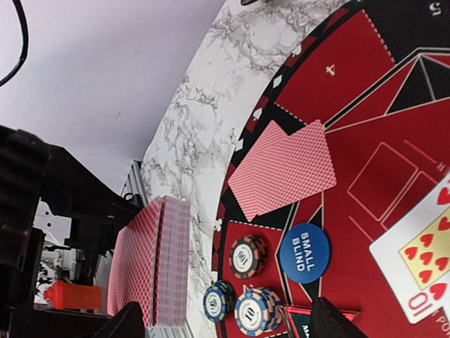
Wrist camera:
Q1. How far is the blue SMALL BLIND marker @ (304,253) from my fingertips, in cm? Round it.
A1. around 12 centimeters

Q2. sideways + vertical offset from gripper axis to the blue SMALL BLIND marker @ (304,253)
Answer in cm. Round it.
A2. 6 centimeters to the right / 5 centimeters down

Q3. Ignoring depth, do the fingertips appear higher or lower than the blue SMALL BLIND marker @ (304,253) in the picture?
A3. lower

